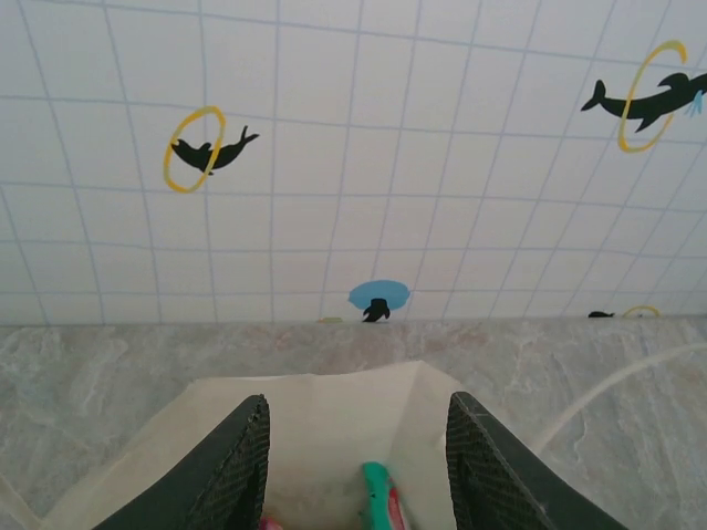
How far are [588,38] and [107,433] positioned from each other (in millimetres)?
661

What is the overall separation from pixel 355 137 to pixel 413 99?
7.6cm

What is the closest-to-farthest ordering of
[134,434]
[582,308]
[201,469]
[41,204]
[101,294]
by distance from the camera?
[201,469]
[134,434]
[41,204]
[101,294]
[582,308]

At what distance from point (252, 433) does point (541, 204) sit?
1.914 ft

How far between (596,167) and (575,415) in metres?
0.317

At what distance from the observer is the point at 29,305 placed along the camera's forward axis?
55.8cm

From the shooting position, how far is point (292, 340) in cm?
58.4

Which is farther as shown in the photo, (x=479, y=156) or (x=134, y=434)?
(x=479, y=156)

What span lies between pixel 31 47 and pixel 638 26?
61.1 centimetres

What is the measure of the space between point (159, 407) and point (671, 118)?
2.299 ft

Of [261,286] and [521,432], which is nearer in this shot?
[521,432]

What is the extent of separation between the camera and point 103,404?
0.474 m

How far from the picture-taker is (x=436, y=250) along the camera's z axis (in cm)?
60.3

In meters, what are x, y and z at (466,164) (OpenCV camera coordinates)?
(0.139, -0.124, 0.532)

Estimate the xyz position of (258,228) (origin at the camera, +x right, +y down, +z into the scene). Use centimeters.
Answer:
(-11.9, -4.6, 54.2)

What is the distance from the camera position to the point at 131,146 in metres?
0.460

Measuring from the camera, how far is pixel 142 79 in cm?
42.4

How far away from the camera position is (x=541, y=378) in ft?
1.888

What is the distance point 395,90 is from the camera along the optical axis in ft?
1.535

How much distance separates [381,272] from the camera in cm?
61.2

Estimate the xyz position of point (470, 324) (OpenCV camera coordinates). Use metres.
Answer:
(0.176, 0.089, 0.649)

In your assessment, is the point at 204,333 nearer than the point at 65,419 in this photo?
No

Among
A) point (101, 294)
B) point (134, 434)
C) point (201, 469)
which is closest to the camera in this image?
point (201, 469)
